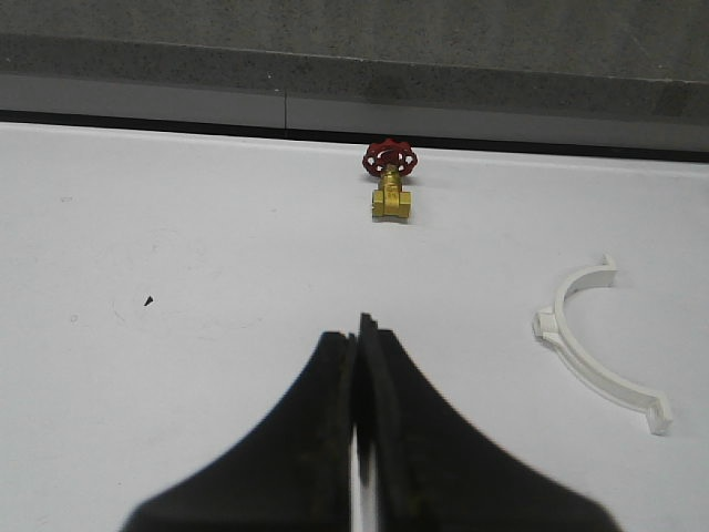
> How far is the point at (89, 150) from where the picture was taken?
About 53.8 cm
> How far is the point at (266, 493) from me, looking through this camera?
About 6.1 cm
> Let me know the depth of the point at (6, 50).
About 51.0 cm
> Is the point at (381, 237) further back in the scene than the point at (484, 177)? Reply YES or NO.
NO
